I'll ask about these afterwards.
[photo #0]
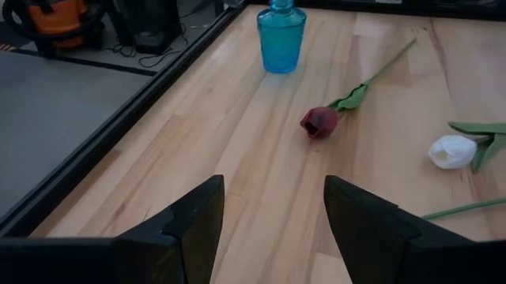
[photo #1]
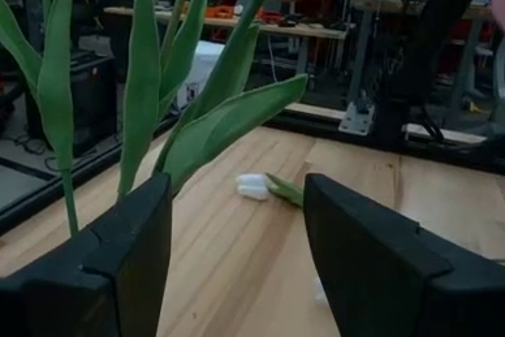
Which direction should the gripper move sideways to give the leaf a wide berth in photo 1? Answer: right
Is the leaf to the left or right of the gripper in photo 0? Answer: right
